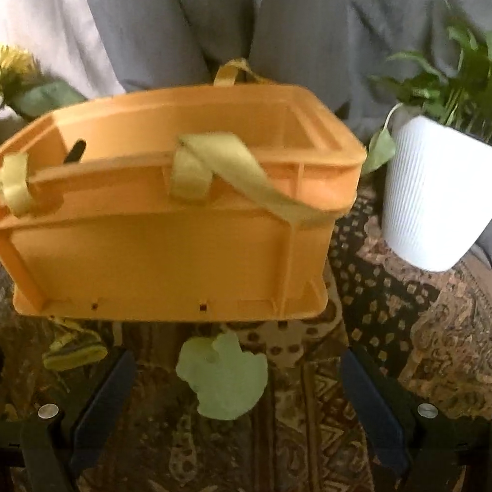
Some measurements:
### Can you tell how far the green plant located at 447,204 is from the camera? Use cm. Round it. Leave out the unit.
22

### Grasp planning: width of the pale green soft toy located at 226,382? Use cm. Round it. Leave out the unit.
5

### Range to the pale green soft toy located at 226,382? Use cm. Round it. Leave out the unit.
18

